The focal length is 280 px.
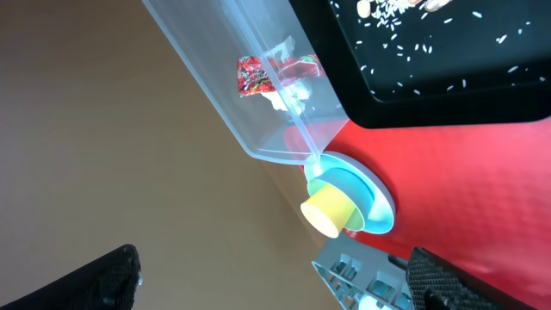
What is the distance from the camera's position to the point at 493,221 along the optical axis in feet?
1.057

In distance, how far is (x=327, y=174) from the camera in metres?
0.458

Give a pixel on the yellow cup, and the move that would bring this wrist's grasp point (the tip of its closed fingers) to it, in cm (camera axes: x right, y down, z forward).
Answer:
[331, 211], offset (9.1, 5.4, 33.6)

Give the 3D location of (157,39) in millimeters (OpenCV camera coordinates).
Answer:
(-252, -250, 605)

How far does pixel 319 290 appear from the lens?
0.870 metres

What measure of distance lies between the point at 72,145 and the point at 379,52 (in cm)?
56.0

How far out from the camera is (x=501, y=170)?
0.276 metres

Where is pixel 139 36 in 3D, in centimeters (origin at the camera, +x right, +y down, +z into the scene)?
(-28.3, -24.8, 58.5)

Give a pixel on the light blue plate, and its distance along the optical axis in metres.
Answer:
(378, 202), 0.453 metres

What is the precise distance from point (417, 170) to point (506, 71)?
0.163 m

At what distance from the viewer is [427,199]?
1.239 ft

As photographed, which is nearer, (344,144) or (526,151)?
(526,151)

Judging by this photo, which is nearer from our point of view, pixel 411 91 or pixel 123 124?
pixel 411 91

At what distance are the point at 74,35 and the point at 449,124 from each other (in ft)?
2.094

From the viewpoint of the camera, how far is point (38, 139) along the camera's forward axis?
0.506 meters

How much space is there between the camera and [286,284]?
0.801 meters

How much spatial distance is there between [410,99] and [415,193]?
0.503 feet

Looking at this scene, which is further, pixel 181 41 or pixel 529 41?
pixel 181 41

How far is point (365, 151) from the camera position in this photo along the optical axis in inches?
16.01
